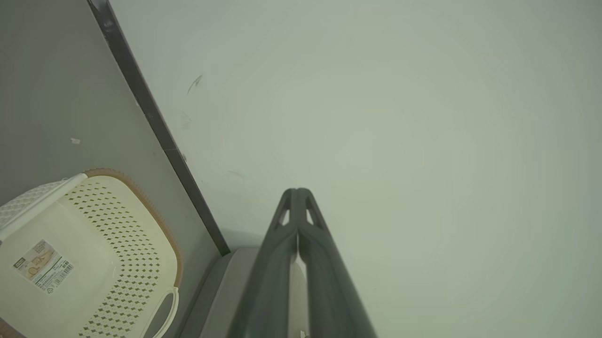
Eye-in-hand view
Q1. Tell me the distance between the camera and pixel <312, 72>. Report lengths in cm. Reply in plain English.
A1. The scene depth at pixel <312, 72> is 38.2 cm.

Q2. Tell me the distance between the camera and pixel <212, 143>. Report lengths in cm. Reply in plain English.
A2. The scene depth at pixel <212, 143> is 48.1 cm.

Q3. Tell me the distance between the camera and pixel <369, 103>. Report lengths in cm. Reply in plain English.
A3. The scene depth at pixel <369, 103> is 38.9 cm.

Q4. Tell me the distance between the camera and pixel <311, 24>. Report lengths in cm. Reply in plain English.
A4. The scene depth at pixel <311, 24> is 35.0 cm.

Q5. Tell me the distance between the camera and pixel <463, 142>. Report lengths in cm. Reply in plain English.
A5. The scene depth at pixel <463, 142> is 39.6 cm.

